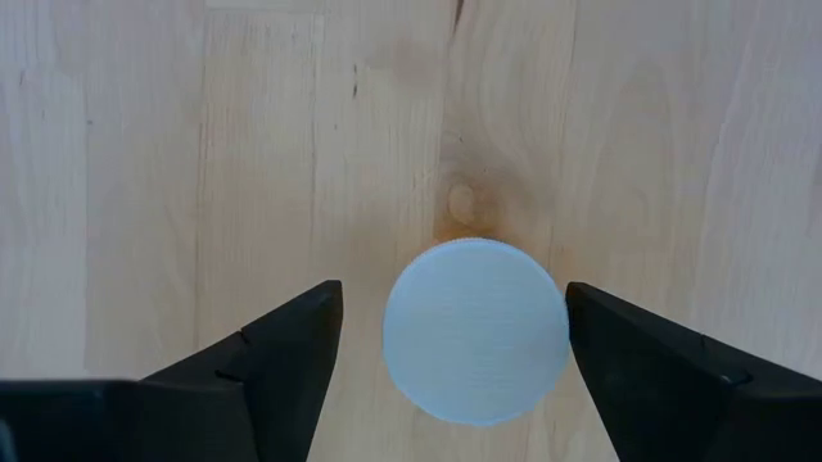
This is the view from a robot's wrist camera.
From where the picture was taken, the round white cap is about 98 mm away.
The estimated width of the round white cap is 44 mm.
